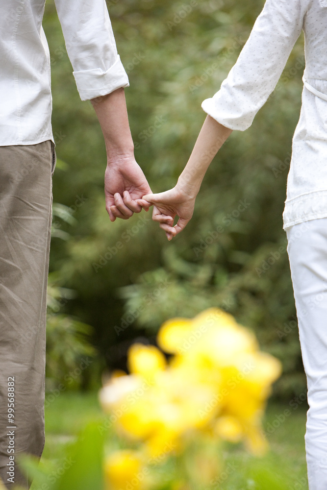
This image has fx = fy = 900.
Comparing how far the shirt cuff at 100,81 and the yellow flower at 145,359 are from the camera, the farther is the shirt cuff.
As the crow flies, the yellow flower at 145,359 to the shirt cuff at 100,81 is 109 centimeters.
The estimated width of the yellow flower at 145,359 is 5 centimeters.
